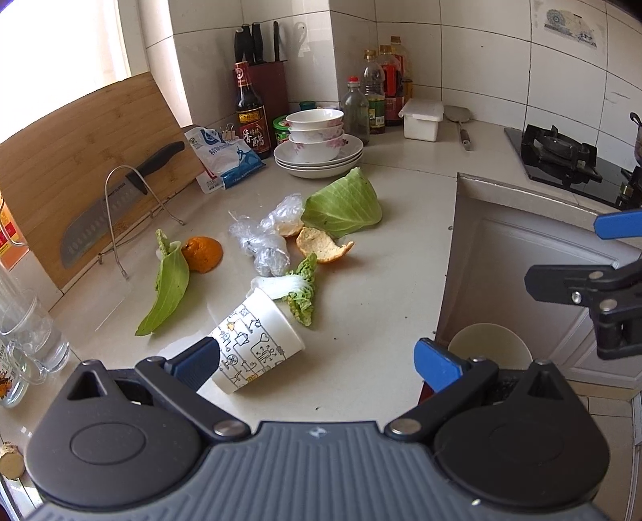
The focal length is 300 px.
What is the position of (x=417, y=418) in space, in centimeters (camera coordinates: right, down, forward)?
(2.4, 3.6, 6.3)

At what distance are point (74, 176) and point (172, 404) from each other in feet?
1.50

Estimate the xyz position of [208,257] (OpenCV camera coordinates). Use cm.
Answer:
(-14.9, -1.6, 39.2)

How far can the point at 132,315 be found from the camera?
0.34 metres

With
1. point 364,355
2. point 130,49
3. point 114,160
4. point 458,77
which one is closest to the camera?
point 364,355

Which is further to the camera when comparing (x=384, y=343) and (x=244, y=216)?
(x=244, y=216)

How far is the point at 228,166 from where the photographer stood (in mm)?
569

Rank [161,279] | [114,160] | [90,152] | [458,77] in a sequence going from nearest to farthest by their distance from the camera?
1. [161,279]
2. [90,152]
3. [114,160]
4. [458,77]

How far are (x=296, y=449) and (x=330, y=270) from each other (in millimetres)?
322

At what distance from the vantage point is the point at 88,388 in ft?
0.23

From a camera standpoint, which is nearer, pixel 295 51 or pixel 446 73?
pixel 295 51

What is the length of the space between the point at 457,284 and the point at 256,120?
698mm

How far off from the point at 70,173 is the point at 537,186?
0.87 m

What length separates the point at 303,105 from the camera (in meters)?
0.67

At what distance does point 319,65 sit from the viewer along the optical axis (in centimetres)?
61.3

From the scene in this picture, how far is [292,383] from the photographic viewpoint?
0.869ft

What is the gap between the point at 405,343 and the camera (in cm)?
28.5

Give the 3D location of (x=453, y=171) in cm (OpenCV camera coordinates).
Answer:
(28.3, -20.6, 55.7)

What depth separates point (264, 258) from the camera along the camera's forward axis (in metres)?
0.35

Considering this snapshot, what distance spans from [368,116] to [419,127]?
0.460 ft

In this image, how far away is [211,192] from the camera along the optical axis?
0.57 m

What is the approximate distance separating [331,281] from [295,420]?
0.568 ft
